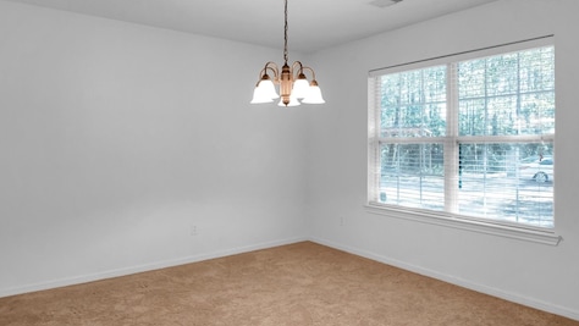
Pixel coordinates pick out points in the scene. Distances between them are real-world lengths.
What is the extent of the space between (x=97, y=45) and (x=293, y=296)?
9.92 ft

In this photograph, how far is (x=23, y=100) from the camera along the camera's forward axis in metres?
3.85

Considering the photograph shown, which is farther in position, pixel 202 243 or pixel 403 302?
pixel 202 243

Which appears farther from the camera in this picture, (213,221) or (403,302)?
(213,221)

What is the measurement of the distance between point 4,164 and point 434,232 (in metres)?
4.01

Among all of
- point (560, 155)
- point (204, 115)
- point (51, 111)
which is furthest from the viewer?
point (204, 115)

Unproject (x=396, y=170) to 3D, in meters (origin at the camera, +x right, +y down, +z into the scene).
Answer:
(1.18, 0.08, 4.79)

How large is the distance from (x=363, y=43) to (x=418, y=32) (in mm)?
787

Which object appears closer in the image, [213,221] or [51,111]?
[51,111]

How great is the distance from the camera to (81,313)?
345 centimetres

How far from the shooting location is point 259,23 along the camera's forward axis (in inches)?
175

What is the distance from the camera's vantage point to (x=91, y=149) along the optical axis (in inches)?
166

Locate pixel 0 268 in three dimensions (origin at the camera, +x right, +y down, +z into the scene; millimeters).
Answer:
(-2483, 899, 3786)

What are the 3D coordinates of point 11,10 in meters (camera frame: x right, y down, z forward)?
(-2.43, -1.34, 3.75)

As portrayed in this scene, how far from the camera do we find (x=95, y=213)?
4.28 m

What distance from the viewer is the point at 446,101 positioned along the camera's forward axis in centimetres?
423

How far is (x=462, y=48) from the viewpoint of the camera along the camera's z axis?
157 inches

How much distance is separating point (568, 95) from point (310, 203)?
11.0ft

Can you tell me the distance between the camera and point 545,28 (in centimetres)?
342

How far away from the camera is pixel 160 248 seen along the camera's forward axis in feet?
15.4

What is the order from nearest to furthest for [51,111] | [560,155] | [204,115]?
[560,155] → [51,111] → [204,115]

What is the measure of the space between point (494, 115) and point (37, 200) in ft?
13.7

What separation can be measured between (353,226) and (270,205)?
109 centimetres
